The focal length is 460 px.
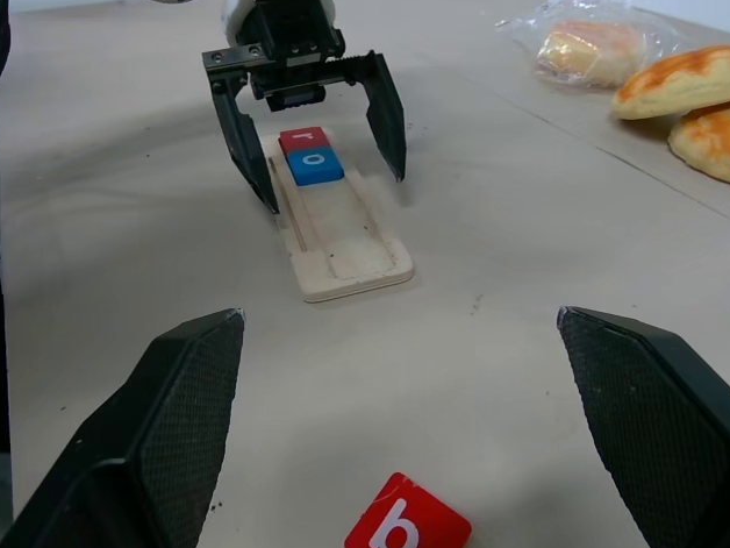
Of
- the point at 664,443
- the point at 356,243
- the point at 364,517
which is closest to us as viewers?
the point at 664,443

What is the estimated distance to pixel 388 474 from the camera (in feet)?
0.535

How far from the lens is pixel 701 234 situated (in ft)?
0.865

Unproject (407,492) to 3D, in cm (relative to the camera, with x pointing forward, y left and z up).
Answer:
(15.6, -1.5, -7.5)

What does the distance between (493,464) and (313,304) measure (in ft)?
0.346

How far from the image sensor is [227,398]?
0.088 meters

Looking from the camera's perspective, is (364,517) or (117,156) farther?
(117,156)

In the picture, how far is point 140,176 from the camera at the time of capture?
0.305 meters

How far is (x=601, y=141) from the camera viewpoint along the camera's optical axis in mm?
346

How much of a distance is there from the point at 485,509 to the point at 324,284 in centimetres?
12.0

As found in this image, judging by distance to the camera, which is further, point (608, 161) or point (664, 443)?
point (608, 161)

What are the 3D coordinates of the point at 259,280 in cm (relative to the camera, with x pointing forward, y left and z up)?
(23.2, 5.3, -0.4)

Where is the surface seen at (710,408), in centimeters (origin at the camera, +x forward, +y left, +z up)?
(6.1, -4.6, -1.8)

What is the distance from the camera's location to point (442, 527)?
0.488ft

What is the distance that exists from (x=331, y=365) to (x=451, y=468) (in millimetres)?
63

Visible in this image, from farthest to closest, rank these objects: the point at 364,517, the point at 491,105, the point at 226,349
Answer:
the point at 491,105, the point at 364,517, the point at 226,349

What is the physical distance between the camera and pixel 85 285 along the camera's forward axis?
0.231 metres

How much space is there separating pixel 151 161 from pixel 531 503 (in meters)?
0.307

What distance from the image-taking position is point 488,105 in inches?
15.38

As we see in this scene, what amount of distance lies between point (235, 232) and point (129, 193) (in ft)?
0.285

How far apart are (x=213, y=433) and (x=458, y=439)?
0.117 m

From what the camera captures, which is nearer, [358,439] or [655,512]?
[655,512]

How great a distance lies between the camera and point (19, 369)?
19.3cm
